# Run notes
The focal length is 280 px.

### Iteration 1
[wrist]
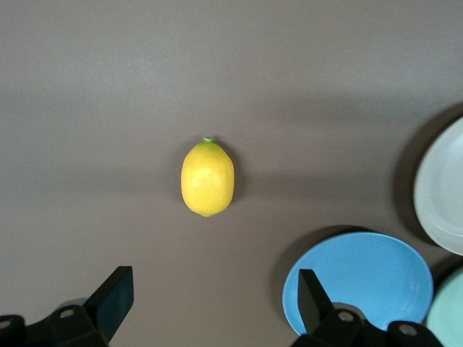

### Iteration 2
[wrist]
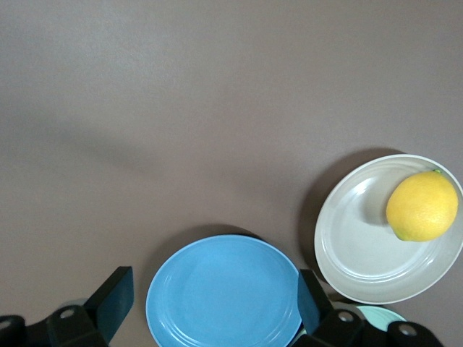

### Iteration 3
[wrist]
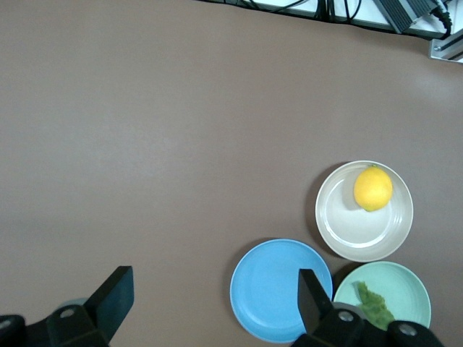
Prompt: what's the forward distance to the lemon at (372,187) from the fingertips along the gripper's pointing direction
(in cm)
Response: 35.0

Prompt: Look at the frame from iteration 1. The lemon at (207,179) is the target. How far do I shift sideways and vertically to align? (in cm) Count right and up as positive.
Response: (-1.8, 4.7)

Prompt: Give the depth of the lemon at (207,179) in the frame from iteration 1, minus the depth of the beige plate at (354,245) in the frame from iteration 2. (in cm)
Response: -6.0

